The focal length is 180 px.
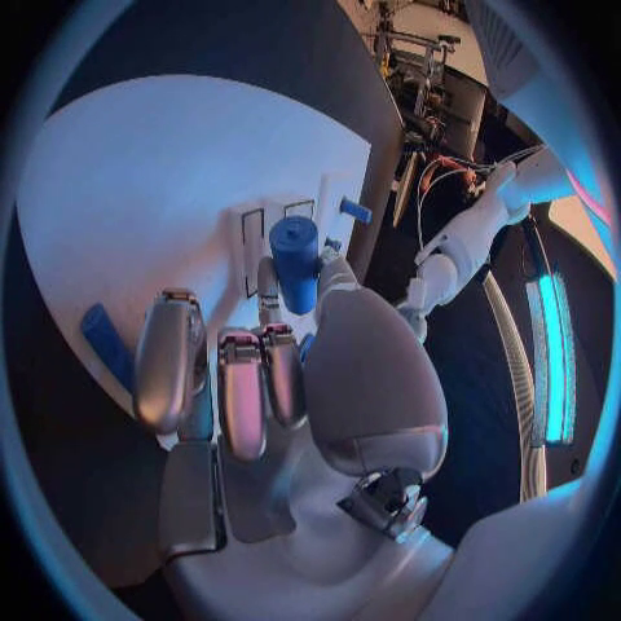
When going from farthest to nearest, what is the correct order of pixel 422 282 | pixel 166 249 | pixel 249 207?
pixel 422 282, pixel 249 207, pixel 166 249

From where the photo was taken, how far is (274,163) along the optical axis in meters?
0.11

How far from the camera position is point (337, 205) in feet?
0.72

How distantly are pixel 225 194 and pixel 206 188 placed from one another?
0.047 feet

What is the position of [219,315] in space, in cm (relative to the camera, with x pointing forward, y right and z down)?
(12.7, -6.9, 0.4)

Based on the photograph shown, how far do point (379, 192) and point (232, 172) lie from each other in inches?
18.04

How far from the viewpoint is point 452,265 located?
273mm

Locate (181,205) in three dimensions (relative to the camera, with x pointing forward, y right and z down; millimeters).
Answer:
(73, -67, -44)

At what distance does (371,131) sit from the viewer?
0.23 metres

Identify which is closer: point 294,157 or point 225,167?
point 225,167

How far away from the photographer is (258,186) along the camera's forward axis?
0.11m

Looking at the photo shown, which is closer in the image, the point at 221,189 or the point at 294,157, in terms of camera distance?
the point at 221,189

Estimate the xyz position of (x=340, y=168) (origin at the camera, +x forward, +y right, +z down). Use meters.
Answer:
(0.194, 0.044, -0.143)

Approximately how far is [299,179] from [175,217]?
0.11 meters

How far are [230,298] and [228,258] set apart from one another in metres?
0.03

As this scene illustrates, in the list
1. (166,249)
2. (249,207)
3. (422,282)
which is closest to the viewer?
(166,249)

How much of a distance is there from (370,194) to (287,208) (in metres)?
0.32

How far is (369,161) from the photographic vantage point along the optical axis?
0.892ft

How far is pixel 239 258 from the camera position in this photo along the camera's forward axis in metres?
0.12

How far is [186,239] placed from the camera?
84 mm

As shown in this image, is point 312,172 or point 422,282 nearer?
point 312,172

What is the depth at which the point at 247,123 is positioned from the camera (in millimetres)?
81
